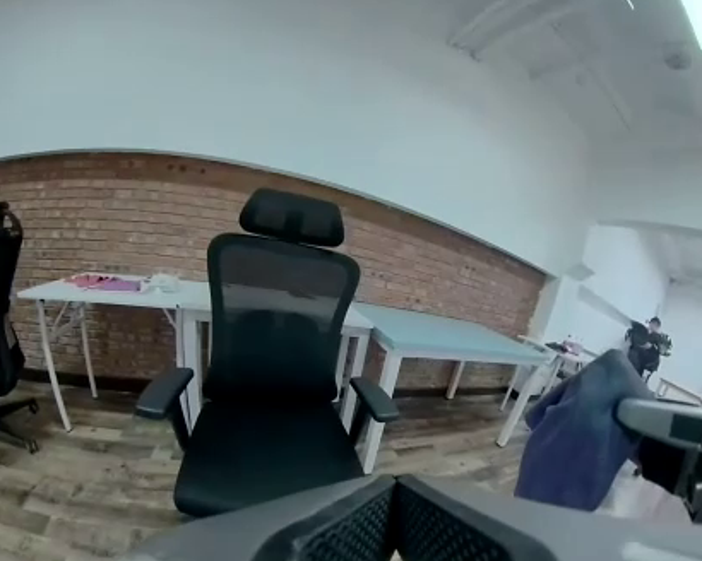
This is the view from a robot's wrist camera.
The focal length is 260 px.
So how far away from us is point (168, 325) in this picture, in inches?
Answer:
Around 55.8 in.
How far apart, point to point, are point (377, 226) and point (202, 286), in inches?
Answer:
Around 43.0 in.
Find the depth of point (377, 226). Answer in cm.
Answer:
I'd estimate 172.4 cm.
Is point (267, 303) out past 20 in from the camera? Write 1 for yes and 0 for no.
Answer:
1
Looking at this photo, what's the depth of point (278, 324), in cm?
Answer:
About 86.4 cm.
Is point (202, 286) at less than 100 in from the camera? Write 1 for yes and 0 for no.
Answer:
1
